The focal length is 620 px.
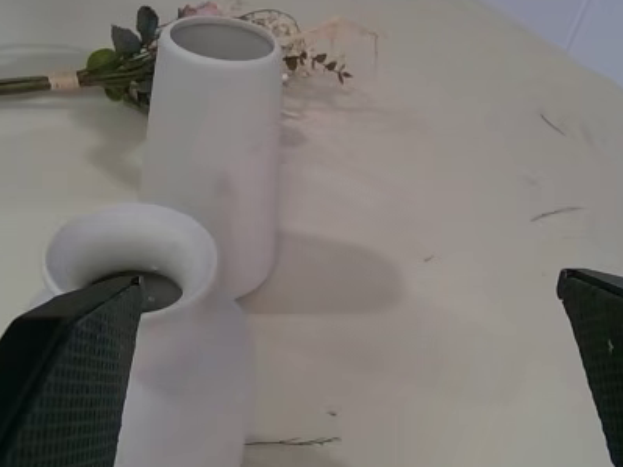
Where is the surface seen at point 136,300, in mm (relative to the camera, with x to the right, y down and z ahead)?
(-29, 11, 101)

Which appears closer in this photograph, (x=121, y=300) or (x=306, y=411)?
(x=121, y=300)

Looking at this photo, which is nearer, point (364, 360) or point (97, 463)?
point (97, 463)

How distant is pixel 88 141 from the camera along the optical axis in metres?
0.446

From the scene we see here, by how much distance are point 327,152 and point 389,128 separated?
77mm

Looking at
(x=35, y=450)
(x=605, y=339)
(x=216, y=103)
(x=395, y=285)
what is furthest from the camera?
(x=395, y=285)

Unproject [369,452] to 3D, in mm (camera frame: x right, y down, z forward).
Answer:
(27, 102, 288)

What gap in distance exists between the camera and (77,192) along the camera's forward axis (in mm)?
404

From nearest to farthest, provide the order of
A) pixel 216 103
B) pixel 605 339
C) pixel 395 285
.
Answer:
pixel 605 339 → pixel 216 103 → pixel 395 285

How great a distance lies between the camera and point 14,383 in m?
0.066

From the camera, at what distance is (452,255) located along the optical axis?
0.416 meters

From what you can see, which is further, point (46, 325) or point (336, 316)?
point (336, 316)

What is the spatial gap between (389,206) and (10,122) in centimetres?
28.3

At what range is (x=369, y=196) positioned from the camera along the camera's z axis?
1.484ft

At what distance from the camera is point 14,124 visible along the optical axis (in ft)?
1.468

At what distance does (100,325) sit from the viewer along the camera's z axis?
3.31 inches

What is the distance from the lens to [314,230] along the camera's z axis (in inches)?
16.10

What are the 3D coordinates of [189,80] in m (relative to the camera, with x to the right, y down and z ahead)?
(-0.055, -0.069, 0.277)

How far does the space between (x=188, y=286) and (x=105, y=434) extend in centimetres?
9.9

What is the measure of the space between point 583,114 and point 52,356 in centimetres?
65.8

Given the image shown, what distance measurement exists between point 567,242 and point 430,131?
15.6cm

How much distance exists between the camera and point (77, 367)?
7.5 cm

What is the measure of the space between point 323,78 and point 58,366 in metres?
0.538
